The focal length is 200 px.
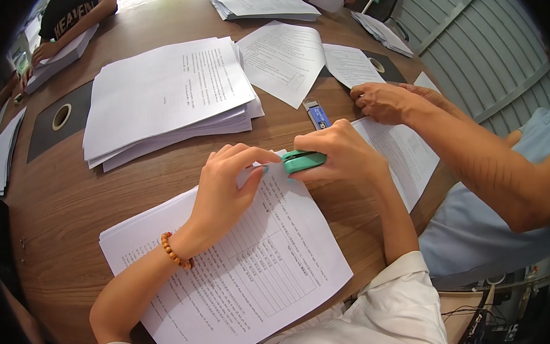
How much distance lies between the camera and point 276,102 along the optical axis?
0.342 metres

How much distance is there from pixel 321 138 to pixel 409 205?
0.934 feet

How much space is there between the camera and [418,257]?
22.0cm

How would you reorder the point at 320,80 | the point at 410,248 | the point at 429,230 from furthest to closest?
the point at 320,80
the point at 429,230
the point at 410,248

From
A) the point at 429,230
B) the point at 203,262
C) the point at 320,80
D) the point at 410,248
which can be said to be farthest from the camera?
the point at 320,80

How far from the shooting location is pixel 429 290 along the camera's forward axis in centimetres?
16.2

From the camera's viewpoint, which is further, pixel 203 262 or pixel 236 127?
pixel 236 127

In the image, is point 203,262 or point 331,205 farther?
point 331,205

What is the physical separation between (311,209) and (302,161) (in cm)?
7.0

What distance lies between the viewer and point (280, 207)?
248 mm

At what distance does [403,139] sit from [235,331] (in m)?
0.513

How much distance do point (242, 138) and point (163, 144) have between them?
12.6 centimetres

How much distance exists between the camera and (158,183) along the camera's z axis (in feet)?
0.790

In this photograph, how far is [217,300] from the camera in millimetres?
189

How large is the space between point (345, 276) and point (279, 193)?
15.5cm

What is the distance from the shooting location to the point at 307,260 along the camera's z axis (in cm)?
23.2

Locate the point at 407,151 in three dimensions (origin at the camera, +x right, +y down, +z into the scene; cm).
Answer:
(32.3, -5.2, 39.2)

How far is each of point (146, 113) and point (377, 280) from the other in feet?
1.547

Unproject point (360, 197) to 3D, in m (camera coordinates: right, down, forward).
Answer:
(0.150, 0.045, 0.318)

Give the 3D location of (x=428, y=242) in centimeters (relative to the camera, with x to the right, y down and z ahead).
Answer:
(29.5, 13.3, 26.7)

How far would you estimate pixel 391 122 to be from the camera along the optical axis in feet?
0.936

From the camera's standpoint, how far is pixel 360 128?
1.189 ft
